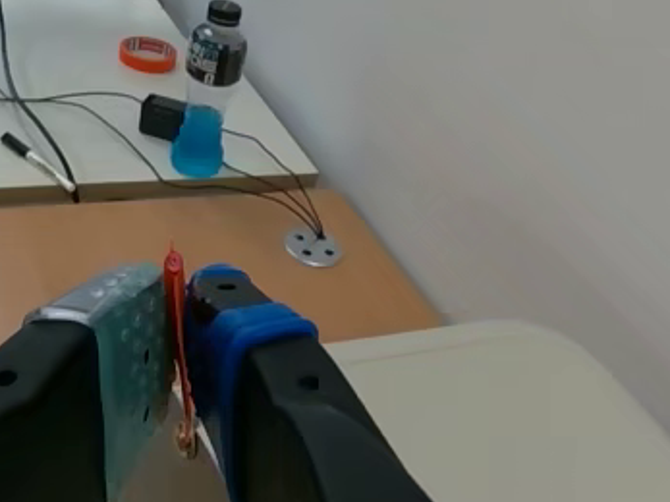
- spatial distance the bottle at [205, 87] to the spot at pixel [41, 360]: 0.857 m
- camera range to the bottle at [205, 87]: 0.911 m
- depth at the spot at pixel [367, 263]: 0.938 m
- line length the spot at pixel [41, 288] to the spot at pixel [462, 105]: 0.484 m
- larger camera distance the spot at pixel [462, 105] or the spot at pixel [41, 360]: the spot at pixel [462, 105]
